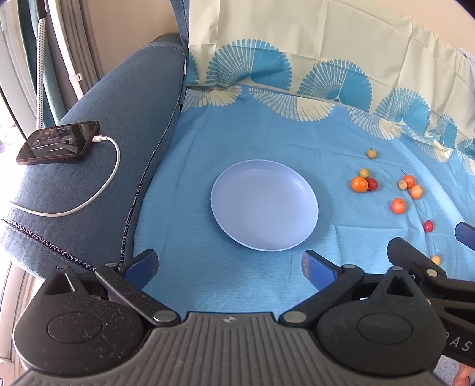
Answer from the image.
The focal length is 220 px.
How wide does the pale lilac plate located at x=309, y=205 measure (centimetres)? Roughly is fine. 20
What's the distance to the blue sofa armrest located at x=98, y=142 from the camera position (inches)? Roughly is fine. 11
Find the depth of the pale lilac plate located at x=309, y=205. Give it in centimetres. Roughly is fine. 40
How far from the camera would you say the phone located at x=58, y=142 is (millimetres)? 249
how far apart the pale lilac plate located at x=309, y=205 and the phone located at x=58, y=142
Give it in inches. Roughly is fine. 17
